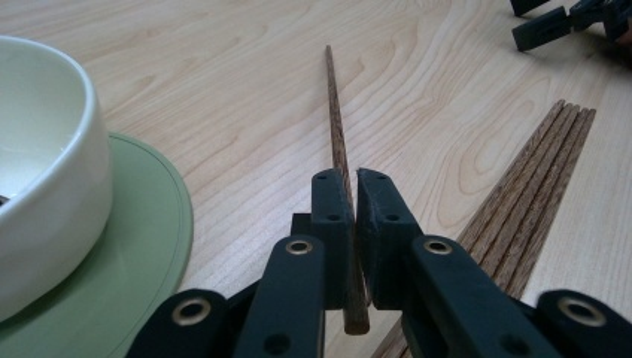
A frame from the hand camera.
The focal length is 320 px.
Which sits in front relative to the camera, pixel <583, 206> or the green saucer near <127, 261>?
The green saucer near <127, 261>.
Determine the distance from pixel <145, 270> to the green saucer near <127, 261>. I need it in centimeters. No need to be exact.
1 cm.
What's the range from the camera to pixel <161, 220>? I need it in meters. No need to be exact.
0.16 m.
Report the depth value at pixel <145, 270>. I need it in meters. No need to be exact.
0.14 m.
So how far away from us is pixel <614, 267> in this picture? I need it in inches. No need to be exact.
6 in.
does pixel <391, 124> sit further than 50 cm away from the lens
Nope.
